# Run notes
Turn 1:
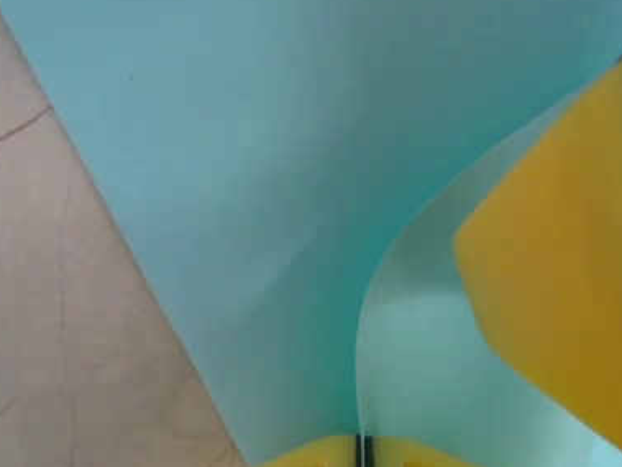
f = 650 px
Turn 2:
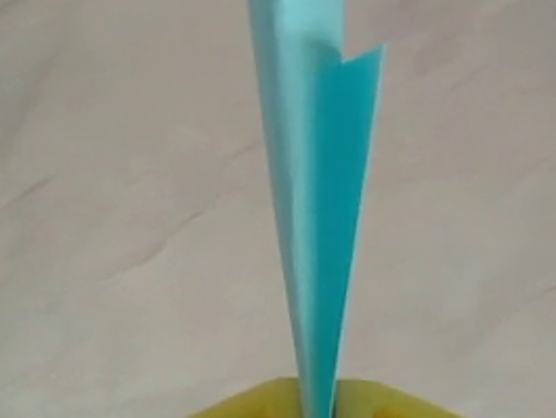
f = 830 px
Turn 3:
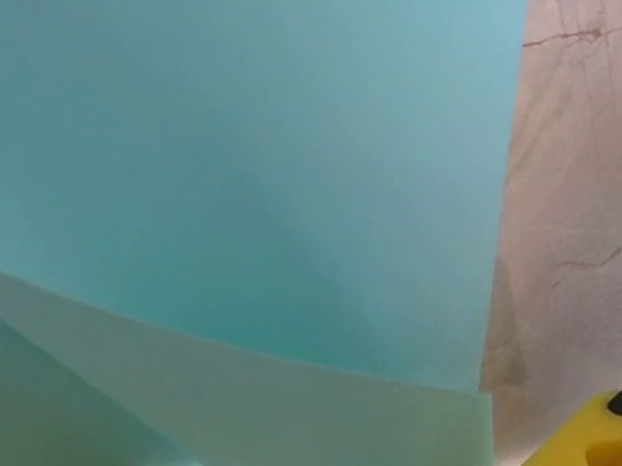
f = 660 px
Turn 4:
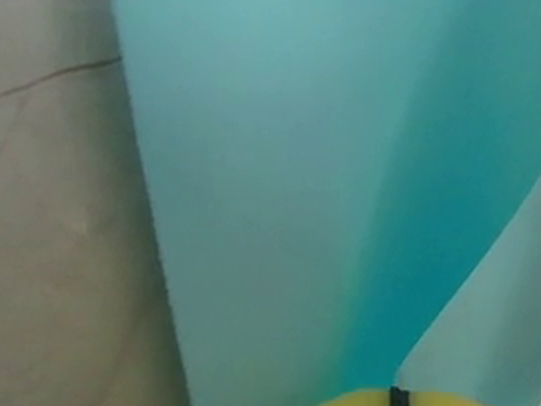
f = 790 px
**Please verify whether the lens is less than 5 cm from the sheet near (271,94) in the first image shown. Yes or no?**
No.

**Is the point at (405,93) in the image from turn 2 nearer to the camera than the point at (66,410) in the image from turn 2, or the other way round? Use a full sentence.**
Looking at the point at (66,410) in the image from turn 2 and the point at (405,93) in the image from turn 2, the camera sits closer to the point at (66,410) in the image from turn 2.

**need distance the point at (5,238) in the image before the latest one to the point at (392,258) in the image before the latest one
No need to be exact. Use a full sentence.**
Going straight from the point at (5,238) in the image before the latest one to the point at (392,258) in the image before the latest one covers 6 cm.

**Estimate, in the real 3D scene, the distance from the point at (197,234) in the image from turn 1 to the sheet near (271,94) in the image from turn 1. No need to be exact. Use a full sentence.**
The estimated distance from the sheet near (271,94) in the image from turn 1 to the point at (197,234) in the image from turn 1 is 2 cm.

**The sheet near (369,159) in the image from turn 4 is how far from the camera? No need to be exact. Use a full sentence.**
In camera coordinates, the sheet near (369,159) in the image from turn 4 has a depth of 10 cm.

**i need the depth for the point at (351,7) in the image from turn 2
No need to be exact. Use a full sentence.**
The point at (351,7) in the image from turn 2 is at a depth of 45 cm.

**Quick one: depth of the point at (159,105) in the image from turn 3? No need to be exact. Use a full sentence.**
From the look of it, the point at (159,105) in the image from turn 3 is 7 cm from the camera.

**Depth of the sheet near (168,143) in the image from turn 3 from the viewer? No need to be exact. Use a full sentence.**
From the look of it, the sheet near (168,143) in the image from turn 3 is 7 cm from the camera.

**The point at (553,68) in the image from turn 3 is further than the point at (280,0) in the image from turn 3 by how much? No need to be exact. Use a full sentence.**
Subtracting the depth of the point at (280,0) in the image from turn 3 from that of the point at (553,68) in the image from turn 3 gives 4 cm.

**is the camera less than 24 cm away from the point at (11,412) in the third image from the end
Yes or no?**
No.

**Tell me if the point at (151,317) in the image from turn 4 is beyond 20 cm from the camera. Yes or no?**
No.

